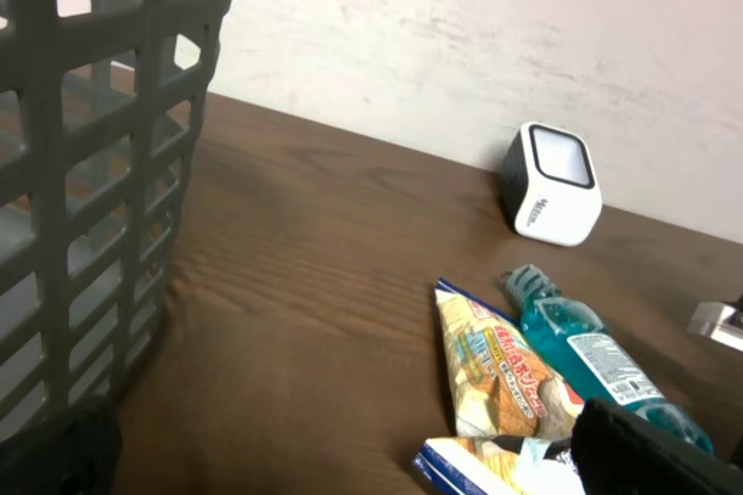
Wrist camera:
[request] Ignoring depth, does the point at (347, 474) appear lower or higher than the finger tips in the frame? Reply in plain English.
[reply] In the frame, the point at (347, 474) appears lower than the finger tips.
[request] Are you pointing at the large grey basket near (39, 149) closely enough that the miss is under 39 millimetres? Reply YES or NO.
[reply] NO
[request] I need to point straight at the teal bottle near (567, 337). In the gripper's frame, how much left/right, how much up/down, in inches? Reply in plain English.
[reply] The in-plane displacement from the gripper axis to the teal bottle near (567, 337) amounts to 6.3 inches right and 4.9 inches down.
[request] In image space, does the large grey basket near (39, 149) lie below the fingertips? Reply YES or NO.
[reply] NO.
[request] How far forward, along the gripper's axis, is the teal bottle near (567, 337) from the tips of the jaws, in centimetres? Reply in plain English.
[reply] Along where the gripper points, the separation between its tips and the teal bottle near (567, 337) is 20.3 centimetres.
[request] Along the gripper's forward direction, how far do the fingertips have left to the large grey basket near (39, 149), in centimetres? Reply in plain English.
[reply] Only counting the approach direction, the large grey basket near (39, 149) is forward of the fingertip plane by 3.3 centimetres.
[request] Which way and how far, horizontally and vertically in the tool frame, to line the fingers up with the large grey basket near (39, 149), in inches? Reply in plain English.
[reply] The alignment correction needed for the large grey basket near (39, 149) in the gripper's frame is 2.7 inches left and 1.9 inches up.
